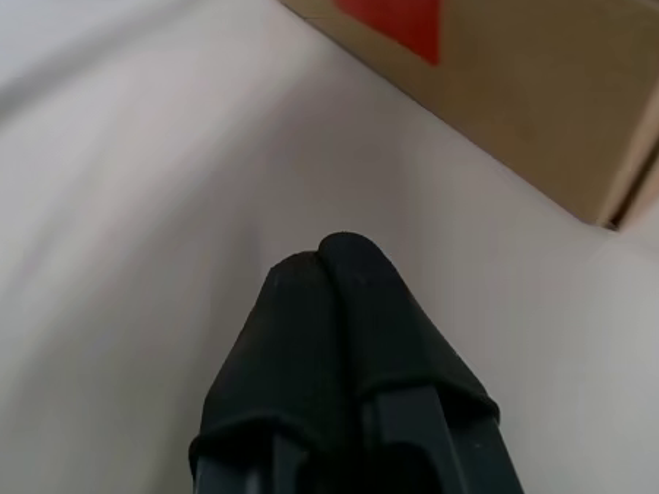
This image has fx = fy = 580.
Which of these is closer to the viewer: the box at (x=538, y=82) or the surface at (x=592, y=458)?

The surface at (x=592, y=458)

Compare the depth of the surface at (x=494, y=227) and the surface at (x=148, y=152). Which is farther?

The surface at (x=148, y=152)

between the surface at (x=653, y=453) and the surface at (x=352, y=34) which is further from camera

The surface at (x=352, y=34)

Need depth of the surface at (x=548, y=224) from the camera.

5.5 inches

Report the depth value at the surface at (x=171, y=24).

8.0 inches

Estimate the real-world distance between the surface at (x=171, y=24) and the box at (x=538, y=82).

5.3 inches

